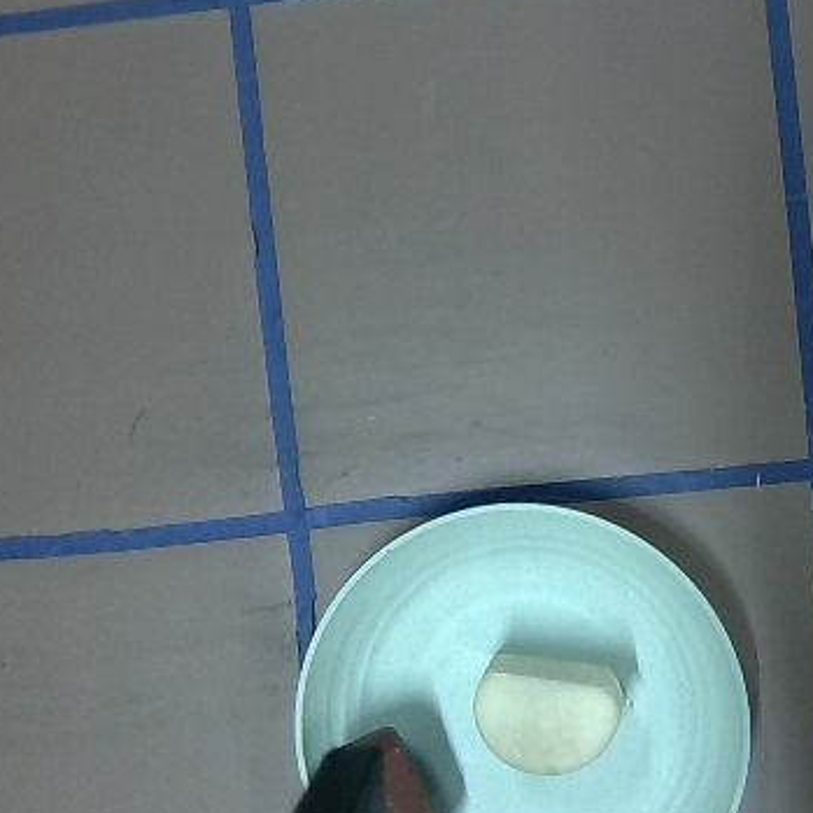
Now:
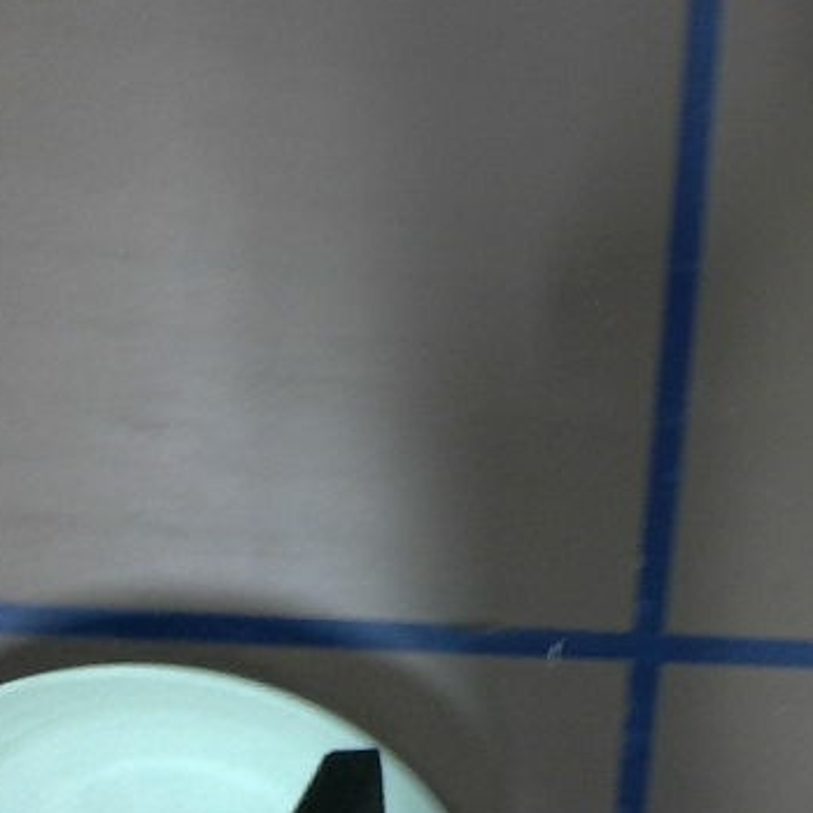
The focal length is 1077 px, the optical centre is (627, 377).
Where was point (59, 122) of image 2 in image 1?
[409, 187]
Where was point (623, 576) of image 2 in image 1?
[796, 418]
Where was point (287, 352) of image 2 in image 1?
[556, 302]
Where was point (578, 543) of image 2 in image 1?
[761, 400]
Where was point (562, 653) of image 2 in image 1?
[763, 482]
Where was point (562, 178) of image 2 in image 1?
[707, 161]
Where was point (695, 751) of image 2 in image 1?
out of view
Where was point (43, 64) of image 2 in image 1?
[397, 156]
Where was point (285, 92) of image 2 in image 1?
[534, 143]
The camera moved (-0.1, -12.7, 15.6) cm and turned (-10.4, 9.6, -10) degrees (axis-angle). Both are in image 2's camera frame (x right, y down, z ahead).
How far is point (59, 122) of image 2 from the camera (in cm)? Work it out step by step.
In image 1: (409, 187)
Lens distortion: small
With the camera's turn undone = (409, 187) rotated by (10.4, -9.6, 10) degrees = (254, -95)
Disparity in y = -95 - 122 = -217 px
Pixels from centre = -95 - 377 = -472 px
Depth = (focal length · move down - pixels from centre · move ahead) / disparity = (1077 · (-12.7) - (-472) · 15.6) / (-217) = (-13677.9 - (-7363.2)) / (-217) = -6314.7 / (-217) = 29.1 cm
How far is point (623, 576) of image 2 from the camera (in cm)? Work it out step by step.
In image 1: (796, 418)
Lens distortion: small
With the camera's turn undone = (796, 418) rotated by (10.4, -9.6, 10) degrees = (623, 236)
Disparity in y = 236 - 576 = -340 px
Pixels from centre = 236 - 377 = -141 px
Depth = (focal length · move down - pixels from centre · move ahead) / disparity = (1077 · (-12.7) - (-141) · 15.6) / (-340) = (-13677.9 - (-2199.6)) / (-340) = -11478.3 / (-340) = 33.8 cm
